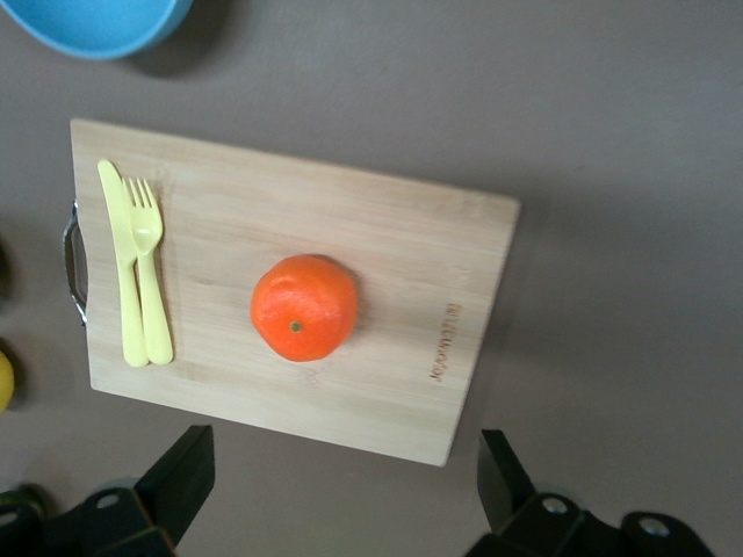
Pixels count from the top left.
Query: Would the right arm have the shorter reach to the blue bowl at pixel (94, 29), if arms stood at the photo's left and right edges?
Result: No
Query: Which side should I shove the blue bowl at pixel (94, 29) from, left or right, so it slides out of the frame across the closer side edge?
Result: Right
